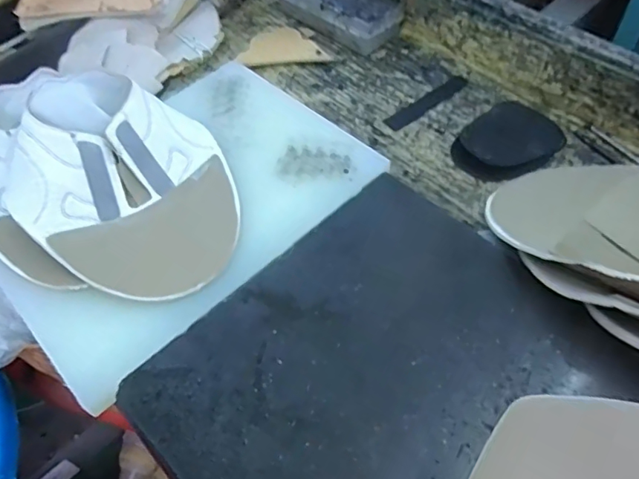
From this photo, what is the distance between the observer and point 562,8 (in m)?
1.749

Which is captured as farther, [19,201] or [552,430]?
[19,201]

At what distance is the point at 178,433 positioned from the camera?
0.363 m

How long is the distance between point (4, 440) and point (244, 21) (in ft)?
2.007

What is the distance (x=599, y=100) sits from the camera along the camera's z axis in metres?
0.536

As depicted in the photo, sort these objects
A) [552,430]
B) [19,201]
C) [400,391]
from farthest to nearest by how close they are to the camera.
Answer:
[19,201], [400,391], [552,430]

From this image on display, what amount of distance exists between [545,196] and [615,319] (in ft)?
0.479

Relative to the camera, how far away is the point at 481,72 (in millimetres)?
620

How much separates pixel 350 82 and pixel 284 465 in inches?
17.83

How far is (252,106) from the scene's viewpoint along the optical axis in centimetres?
57.9

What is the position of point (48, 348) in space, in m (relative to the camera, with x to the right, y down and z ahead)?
(-0.221, 0.089, 0.412)

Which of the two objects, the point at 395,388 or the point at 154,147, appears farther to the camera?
the point at 154,147

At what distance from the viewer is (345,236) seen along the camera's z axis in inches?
17.80

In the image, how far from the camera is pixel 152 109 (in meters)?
0.501

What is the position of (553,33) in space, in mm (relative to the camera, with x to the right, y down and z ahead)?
(245, -216, 535)

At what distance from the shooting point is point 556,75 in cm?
55.3

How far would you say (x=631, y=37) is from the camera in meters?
1.568

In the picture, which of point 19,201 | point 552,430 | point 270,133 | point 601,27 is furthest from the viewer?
point 601,27

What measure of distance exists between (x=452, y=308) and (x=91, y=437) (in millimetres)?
817

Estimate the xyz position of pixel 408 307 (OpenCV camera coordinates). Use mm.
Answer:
(71, 55, 409)

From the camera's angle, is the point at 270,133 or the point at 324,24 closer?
the point at 270,133

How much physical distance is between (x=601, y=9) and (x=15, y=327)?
1880mm

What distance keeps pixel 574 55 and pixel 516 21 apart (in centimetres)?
7.5
